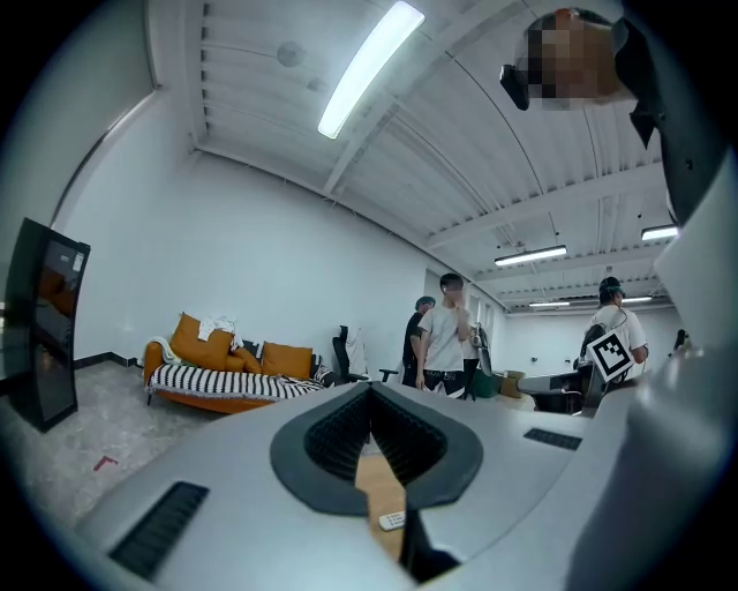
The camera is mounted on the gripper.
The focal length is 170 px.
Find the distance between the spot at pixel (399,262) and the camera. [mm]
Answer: around 2859 mm
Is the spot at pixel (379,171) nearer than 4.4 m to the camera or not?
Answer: yes
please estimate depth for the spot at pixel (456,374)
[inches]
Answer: around 48.7 in
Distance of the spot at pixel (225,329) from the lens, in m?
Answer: around 1.363 m
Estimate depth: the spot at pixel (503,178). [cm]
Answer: around 145.2 cm
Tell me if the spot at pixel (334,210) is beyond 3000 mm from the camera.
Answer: no
